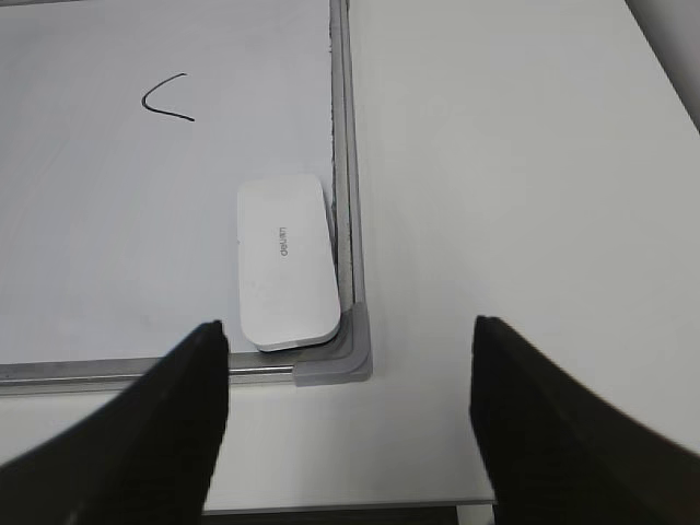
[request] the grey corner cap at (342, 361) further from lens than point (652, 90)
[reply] No.
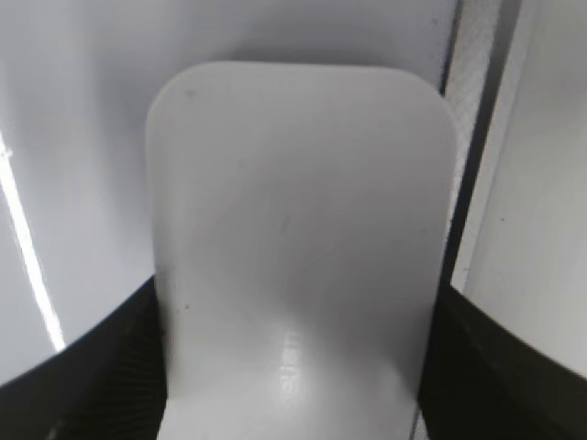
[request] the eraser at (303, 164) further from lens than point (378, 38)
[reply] No.
